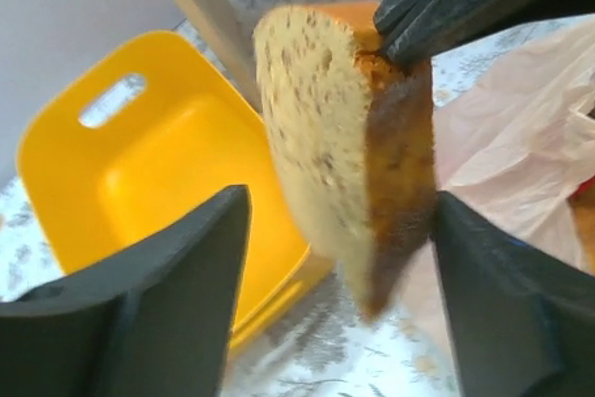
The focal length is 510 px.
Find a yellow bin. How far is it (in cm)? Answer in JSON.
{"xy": [110, 182], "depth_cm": 59.1}
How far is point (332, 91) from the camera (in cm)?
12.5
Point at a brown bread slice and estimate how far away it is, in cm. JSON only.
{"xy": [345, 114], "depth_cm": 12.3}
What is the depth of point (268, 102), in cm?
17.2
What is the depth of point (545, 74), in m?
0.319
